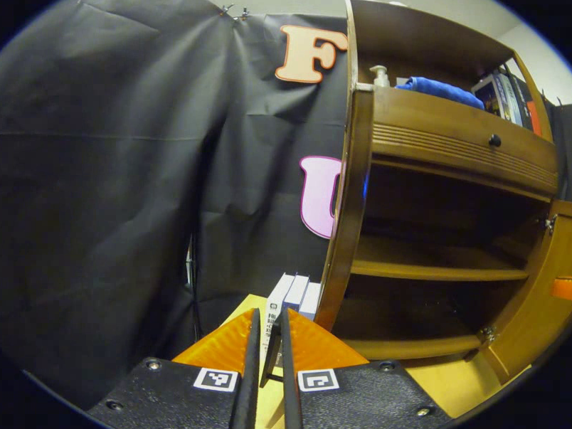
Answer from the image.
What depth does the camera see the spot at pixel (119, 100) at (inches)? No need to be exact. ~14 inches
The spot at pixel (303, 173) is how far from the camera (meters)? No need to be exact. ~0.70 meters
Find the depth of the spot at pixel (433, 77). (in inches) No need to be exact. ~19 inches
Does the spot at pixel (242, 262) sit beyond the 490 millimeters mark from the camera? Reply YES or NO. YES
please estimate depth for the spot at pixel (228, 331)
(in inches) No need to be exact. ~4 inches
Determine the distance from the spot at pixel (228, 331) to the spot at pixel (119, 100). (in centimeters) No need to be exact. ~56 centimeters
